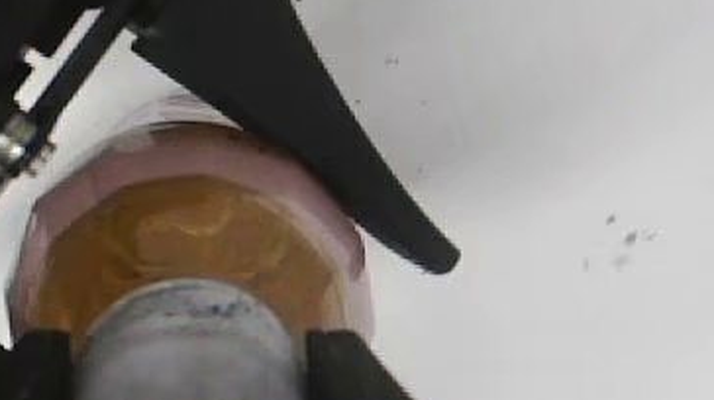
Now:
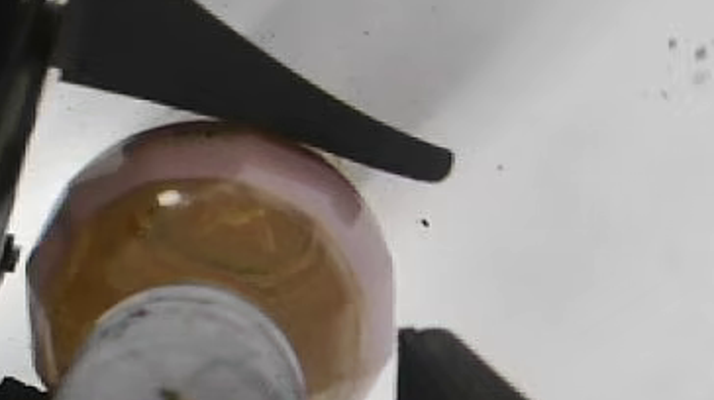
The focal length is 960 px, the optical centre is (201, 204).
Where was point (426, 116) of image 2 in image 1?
hidden
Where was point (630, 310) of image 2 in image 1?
out of view
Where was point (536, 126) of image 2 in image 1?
[469, 246]
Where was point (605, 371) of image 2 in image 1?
out of view
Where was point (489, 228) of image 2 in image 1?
[395, 323]
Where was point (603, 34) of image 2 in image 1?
[554, 186]
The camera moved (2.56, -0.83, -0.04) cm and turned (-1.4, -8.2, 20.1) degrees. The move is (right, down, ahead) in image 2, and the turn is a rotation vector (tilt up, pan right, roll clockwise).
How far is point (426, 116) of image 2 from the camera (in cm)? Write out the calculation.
In image 1: hidden, so can't triangulate
Depth: about 31.3 cm
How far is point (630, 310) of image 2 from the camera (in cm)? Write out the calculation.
In image 1: out of view, so can't triangulate
Depth: about 31.7 cm
